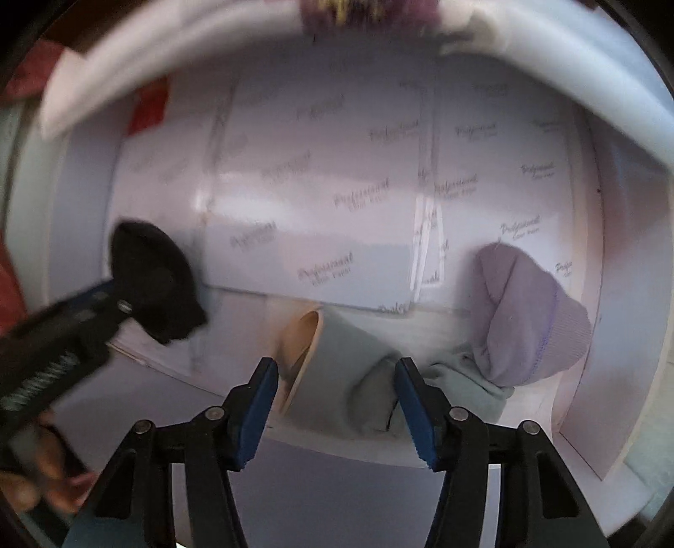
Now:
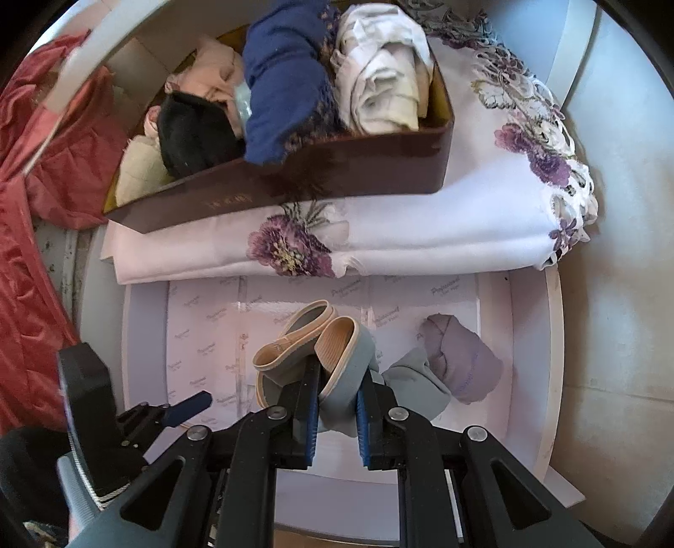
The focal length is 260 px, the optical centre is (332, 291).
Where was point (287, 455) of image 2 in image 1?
on the gripper
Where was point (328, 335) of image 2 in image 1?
moved
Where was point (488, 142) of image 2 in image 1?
out of view
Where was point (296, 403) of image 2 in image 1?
on the gripper
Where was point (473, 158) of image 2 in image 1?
out of view
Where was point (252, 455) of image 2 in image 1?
on the gripper
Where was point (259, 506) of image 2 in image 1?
on the gripper
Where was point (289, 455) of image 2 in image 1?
on the gripper
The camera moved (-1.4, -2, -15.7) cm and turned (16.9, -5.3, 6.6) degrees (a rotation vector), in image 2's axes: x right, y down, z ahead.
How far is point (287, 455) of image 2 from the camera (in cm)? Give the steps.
In image 1: it moves with the camera, so can't triangulate
Estimated depth ≈ 6.3 cm
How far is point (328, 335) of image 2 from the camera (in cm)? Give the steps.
In image 1: it moved, so can't triangulate
Estimated depth ≈ 11.1 cm
